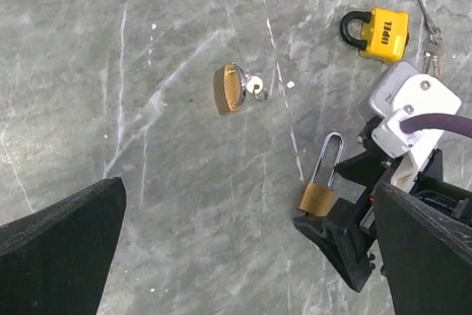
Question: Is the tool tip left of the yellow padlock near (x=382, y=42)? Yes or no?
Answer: yes

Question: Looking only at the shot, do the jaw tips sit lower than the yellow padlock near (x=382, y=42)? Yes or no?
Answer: Yes.

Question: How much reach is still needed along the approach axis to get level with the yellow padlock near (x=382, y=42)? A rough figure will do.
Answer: 10 inches or so.

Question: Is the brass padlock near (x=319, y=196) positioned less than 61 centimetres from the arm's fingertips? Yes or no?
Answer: yes

